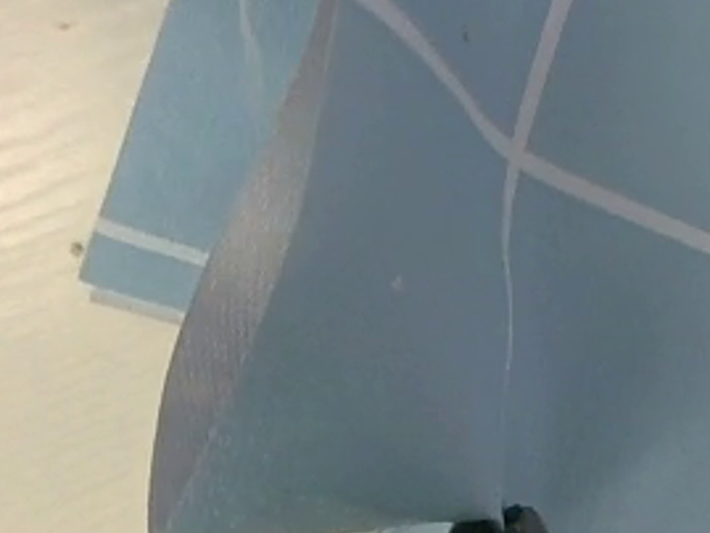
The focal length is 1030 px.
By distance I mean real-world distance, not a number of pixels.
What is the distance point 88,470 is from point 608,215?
0.380ft

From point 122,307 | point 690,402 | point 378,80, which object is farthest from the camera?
point 690,402

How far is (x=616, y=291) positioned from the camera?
206 mm

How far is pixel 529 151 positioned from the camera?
19.1cm

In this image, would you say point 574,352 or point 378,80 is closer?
point 378,80

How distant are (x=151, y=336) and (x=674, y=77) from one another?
109 mm

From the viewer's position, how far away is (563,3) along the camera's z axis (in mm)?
181

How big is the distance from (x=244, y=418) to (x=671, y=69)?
4.17 inches

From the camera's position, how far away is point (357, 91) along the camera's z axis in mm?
166

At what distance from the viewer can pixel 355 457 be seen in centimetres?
13.8

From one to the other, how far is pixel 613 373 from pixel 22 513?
125 mm

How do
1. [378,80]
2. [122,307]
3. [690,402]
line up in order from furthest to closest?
[690,402] → [122,307] → [378,80]

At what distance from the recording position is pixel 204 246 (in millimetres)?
195

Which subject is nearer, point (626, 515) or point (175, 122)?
point (175, 122)

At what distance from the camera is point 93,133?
0.602ft

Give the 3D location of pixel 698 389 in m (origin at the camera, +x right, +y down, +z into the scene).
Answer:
(0.076, 0.027, 0.219)

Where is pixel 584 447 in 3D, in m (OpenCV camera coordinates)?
(0.049, 0.039, 0.216)

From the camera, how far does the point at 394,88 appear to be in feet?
0.56

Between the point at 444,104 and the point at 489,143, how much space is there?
1.4 cm

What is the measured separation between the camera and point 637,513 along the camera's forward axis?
228 mm

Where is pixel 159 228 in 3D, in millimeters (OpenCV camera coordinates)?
(-34, -6, 192)

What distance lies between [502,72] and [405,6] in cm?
2.3

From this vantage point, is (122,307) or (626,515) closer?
(122,307)
